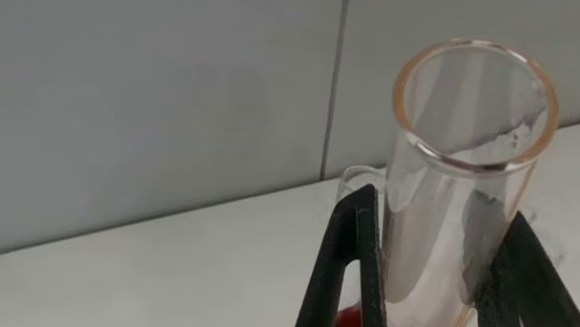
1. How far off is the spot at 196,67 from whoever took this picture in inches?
12.9
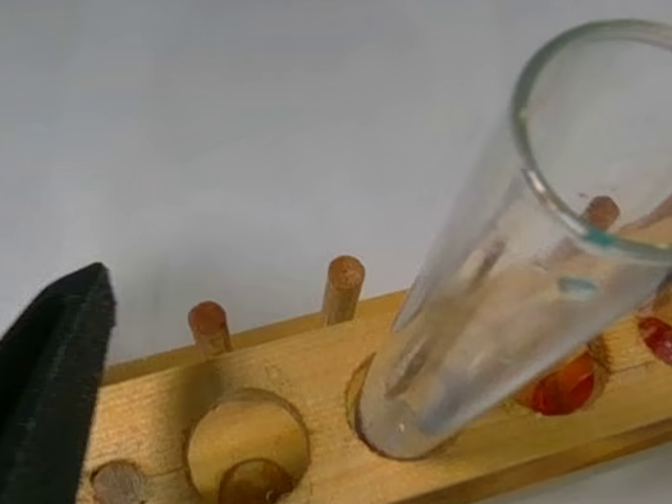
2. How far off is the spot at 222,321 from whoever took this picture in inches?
6.6
